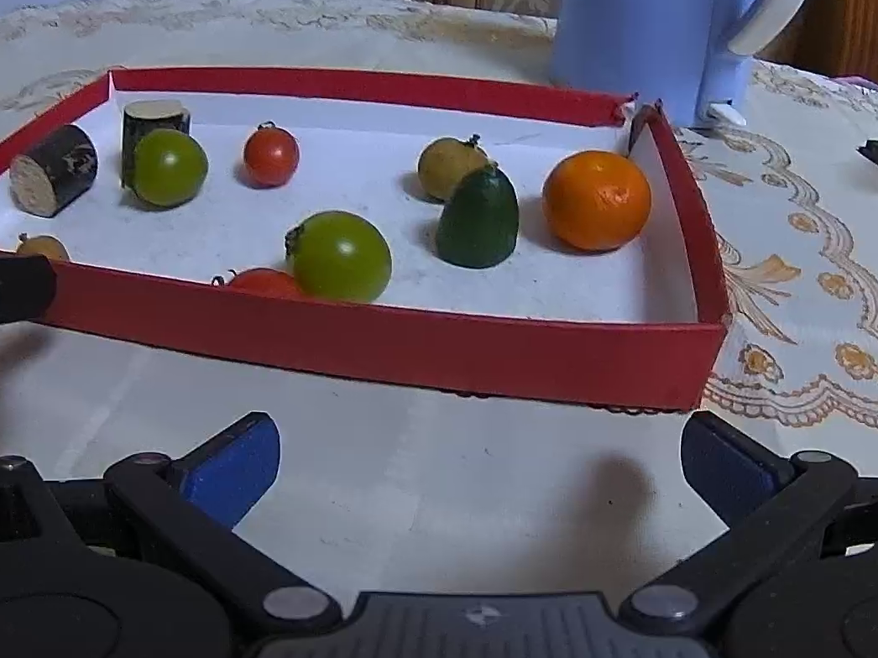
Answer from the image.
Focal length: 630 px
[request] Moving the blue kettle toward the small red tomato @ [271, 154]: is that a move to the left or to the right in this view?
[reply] Left
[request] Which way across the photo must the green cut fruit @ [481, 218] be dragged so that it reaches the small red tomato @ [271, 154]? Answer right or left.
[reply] Left
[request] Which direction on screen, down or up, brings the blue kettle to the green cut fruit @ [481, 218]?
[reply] Down
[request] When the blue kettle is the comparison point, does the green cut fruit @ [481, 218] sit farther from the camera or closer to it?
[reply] Closer
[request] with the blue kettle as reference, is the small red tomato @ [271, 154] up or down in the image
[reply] Down
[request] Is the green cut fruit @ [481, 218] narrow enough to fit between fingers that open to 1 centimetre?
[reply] No
